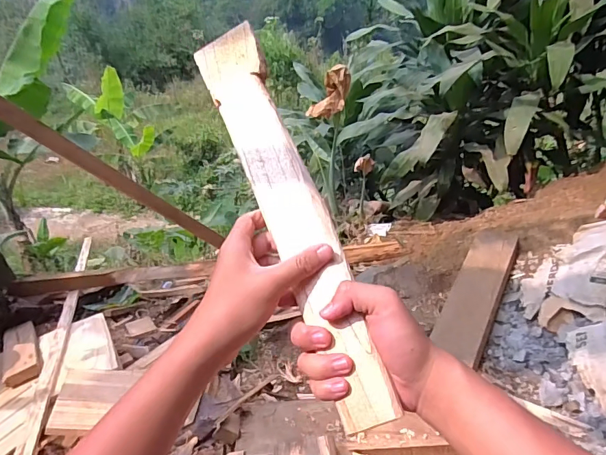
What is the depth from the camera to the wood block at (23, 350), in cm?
122.9
